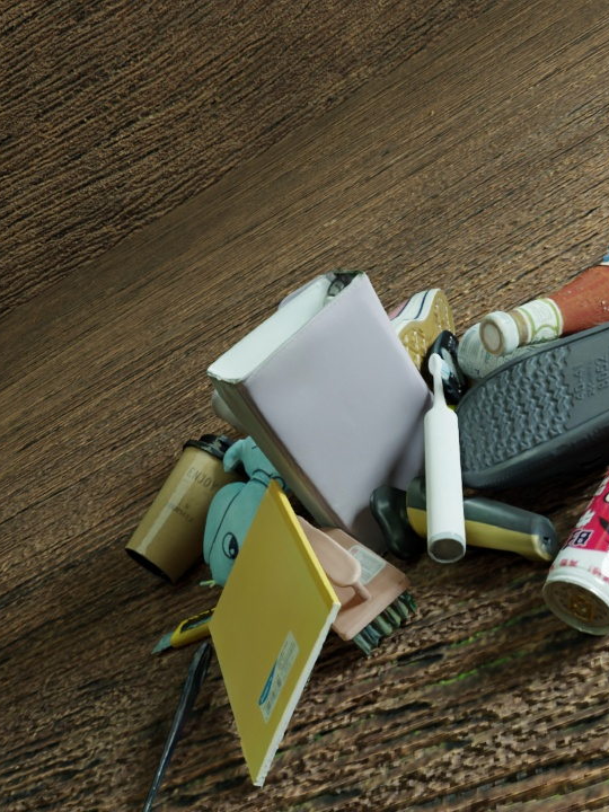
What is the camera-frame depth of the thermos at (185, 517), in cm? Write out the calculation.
Edges: (230, 438), (151, 572)
Physical size parallel to the image plane ≈ 15.5 cm
Size in the image = √((230 − 151)² + (572 − 438)²) = 156 px
Focal length ≈ 1030 px
Distance = focal length × physical size / size in the image = 1030 × 15.5 / 156 = 102.3 cm
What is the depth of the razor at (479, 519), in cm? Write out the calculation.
Edges: (375, 520), (550, 521)
Physical size parallel to the image plane ≈ 13.0 cm
Size in the image = √((550 − 375)² + (521 − 520)²) = 175 px
Distance = focal length × physical size / size in the image = 1030 × 13.0 / 175 = 76.5 cm
